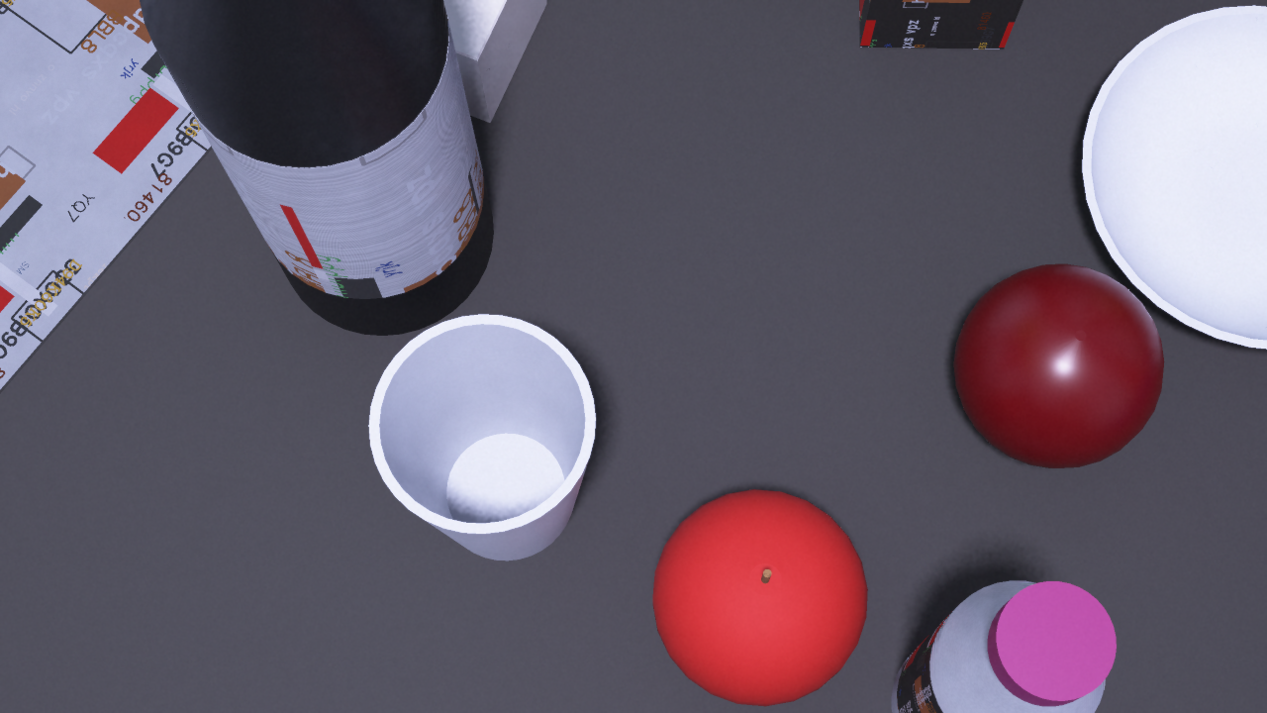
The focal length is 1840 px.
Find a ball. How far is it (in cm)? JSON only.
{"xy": [1059, 366], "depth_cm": 56.7}
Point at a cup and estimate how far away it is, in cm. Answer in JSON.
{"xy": [485, 433], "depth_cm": 62.2}
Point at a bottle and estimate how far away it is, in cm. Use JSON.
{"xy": [1012, 654], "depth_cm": 46.0}
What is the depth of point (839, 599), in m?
0.56
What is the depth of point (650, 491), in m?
0.62
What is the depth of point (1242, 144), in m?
0.65
